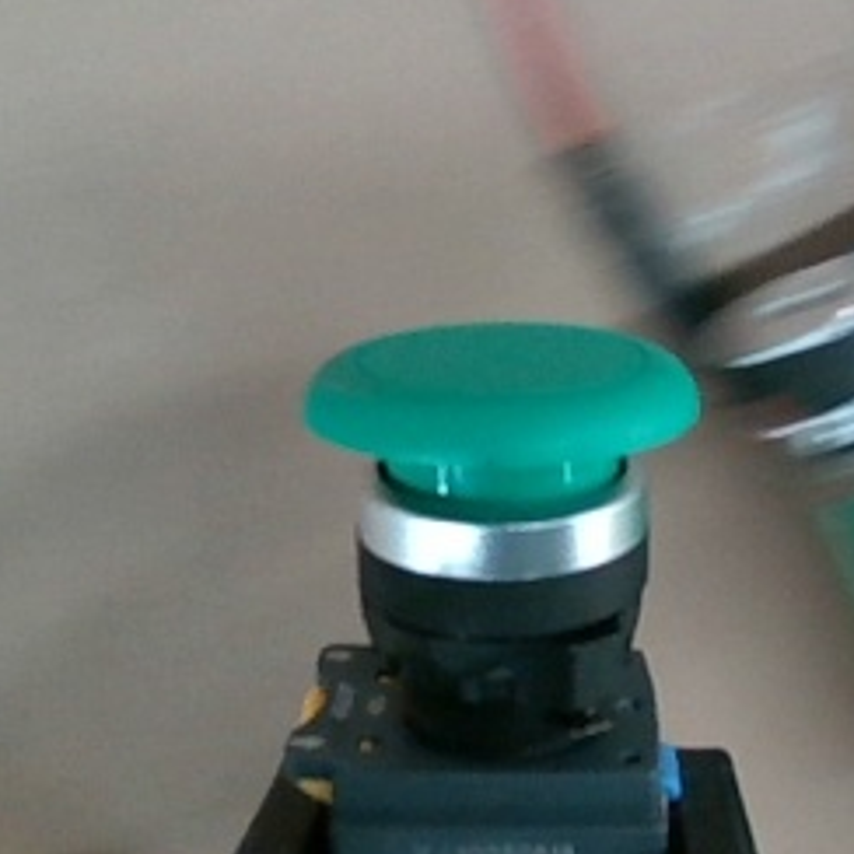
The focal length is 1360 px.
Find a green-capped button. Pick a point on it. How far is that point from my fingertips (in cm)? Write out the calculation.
Where the fingertips would meet: pixel (510, 825), depth ≈ 16.4 cm
Green-capped button: pixel (502, 418), depth ≈ 12.8 cm
Ahead = object depth − fingertip depth = 12.8 − 16.4 = -3.6 cm
Right of the fingertips ≈ 0.2 cm
Down from the fingertips ≈ -5.2 cm
Distance = √(ahead² + right² + down²) = √((-3.6)² + 0.2² + (-5.2)²) = 6.3 cm
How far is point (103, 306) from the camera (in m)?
0.247
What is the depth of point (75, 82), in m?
0.236
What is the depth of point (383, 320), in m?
0.254
